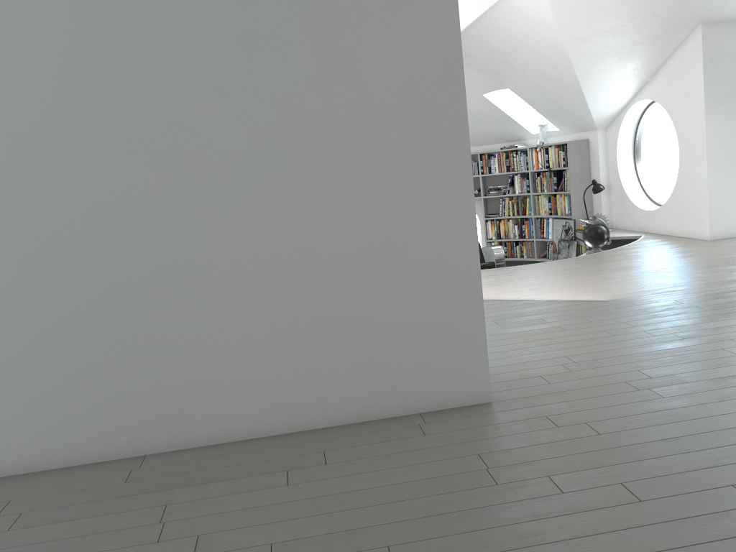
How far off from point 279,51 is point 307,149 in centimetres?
44

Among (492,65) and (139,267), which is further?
(492,65)

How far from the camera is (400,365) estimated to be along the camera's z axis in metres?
3.05

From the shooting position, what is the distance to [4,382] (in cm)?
282

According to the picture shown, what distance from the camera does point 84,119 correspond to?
2.74 metres

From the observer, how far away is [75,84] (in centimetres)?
272

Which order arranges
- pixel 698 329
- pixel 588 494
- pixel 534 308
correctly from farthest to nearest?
1. pixel 534 308
2. pixel 698 329
3. pixel 588 494

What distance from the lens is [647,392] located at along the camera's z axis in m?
3.05

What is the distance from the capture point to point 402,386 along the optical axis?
306 centimetres

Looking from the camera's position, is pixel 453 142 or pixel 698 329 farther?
pixel 698 329

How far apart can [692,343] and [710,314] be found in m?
0.71

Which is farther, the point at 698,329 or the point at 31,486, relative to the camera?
the point at 698,329

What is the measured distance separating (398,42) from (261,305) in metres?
1.34

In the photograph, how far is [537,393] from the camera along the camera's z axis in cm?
318

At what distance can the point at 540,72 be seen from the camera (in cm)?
828

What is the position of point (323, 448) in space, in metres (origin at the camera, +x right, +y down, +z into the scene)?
(-0.19, 0.84, 2.80)

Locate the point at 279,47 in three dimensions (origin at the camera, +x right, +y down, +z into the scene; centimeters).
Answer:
(-39, -93, 281)

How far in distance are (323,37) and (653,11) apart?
5.34m

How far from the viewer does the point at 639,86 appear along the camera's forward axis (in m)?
8.33

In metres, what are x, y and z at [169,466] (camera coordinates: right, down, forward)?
(-0.87, 0.92, 2.79)

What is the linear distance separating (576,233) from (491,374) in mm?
6760

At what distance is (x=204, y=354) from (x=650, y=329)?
281 cm

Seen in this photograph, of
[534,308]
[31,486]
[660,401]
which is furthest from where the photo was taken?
[534,308]
